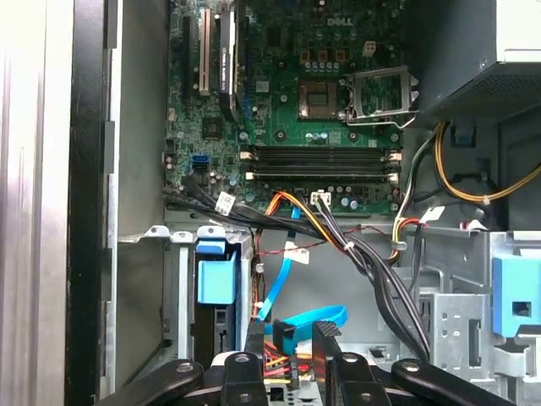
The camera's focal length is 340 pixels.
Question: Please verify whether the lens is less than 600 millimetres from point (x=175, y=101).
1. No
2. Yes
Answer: 2. Yes

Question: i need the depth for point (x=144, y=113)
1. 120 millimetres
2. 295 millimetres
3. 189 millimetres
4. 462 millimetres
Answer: 2. 295 millimetres

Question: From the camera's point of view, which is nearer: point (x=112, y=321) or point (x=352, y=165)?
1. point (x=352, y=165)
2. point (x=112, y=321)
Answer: 2. point (x=112, y=321)

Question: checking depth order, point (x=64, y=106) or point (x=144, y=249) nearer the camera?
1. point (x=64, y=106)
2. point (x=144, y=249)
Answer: 2. point (x=144, y=249)

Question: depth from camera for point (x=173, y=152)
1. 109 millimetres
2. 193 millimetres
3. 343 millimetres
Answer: 3. 343 millimetres

